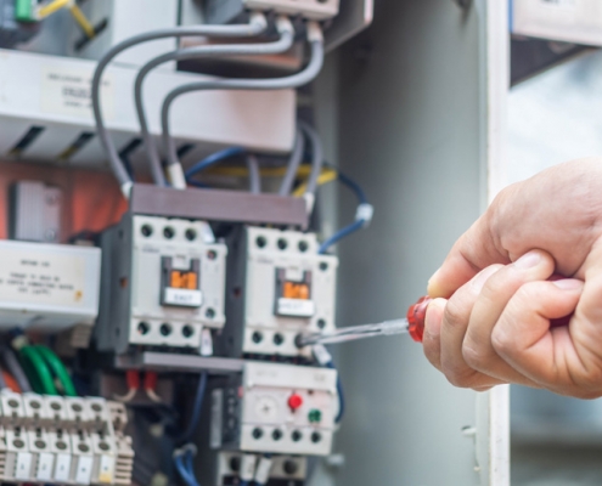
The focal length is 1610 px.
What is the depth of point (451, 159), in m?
0.985
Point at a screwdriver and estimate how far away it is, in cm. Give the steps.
Location: (389, 327)
Endpoints: (294, 342), (572, 315)
Span in pixels = sqrt((572 - 294)^2 + (342 - 315)^2) = 279 px
Actual span ≈ 14.7 cm
Distance = focal length * actual span / span in pixels = 1610 * 14.7 / 279 = 84.8 cm
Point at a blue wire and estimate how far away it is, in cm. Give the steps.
Location: (352, 225)
Endpoints: (322, 254), (353, 180)
Span in pixels = sqrt((353 - 322)^2 + (254 - 180)^2) = 80 px
Actual span ≈ 5.2 cm
Distance = focal length * actual span / span in pixels = 1610 * 5.2 / 80 = 104.7 cm
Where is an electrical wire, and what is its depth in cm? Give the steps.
Location: (128, 44)
Endpoints: (103, 146), (254, 15)
Span in pixels = sqrt((254 - 103)^2 + (146 - 15)^2) = 200 px
Actual span ≈ 12.3 cm
Distance = focal length * actual span / span in pixels = 1610 * 12.3 / 200 = 99.0 cm
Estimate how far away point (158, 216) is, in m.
0.985
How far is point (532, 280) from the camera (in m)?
0.666
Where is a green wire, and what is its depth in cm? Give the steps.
Location: (57, 369)
Endpoints: (40, 345), (74, 395)
Span in pixels = sqrt((74 - 40)^2 + (395 - 345)^2) = 60 px
Actual span ≈ 3.8 cm
Distance = focal length * actual span / span in pixels = 1610 * 3.8 / 60 = 102.0 cm
